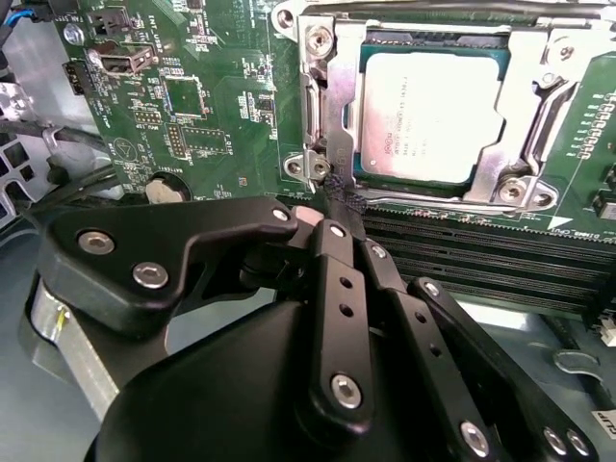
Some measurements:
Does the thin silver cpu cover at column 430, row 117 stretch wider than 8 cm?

No

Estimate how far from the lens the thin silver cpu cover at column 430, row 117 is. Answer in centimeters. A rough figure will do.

12 cm

